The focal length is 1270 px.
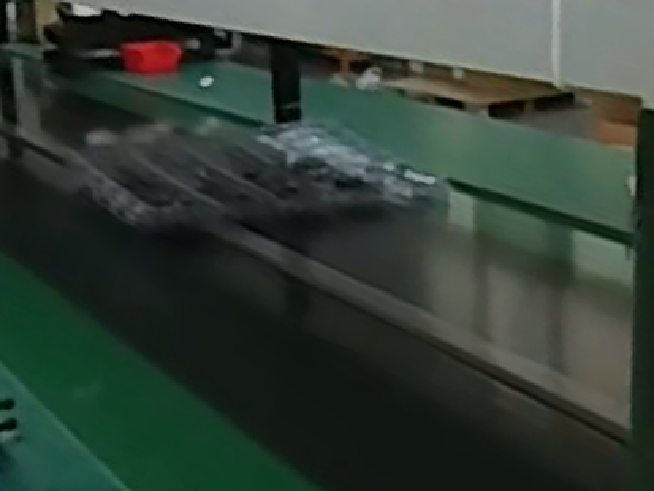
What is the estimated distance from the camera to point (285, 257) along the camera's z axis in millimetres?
2017

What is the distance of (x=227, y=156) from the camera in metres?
2.373

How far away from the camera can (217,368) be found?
2010 millimetres

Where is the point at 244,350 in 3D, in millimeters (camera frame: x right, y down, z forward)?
(-129, 166, 2017)

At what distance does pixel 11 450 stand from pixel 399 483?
0.898 meters

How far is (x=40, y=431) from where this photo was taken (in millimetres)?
1245

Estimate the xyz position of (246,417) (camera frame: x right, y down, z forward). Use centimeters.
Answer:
(-12.6, 27.2, 202.0)

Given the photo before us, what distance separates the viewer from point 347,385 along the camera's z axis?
2.013 m

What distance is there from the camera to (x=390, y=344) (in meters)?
2.002

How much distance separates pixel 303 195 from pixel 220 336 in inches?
10.58

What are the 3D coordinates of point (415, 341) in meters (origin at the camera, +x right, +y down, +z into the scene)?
(0.140, 0.151, 1.993)

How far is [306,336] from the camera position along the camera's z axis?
2023mm

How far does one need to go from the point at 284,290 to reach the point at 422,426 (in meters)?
0.305

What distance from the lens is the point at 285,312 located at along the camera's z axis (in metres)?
2.022

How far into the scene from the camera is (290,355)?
6.656 ft

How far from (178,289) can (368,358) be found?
31.6 centimetres

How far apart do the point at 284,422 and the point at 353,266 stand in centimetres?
27.1

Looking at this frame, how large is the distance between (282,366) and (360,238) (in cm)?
23.9
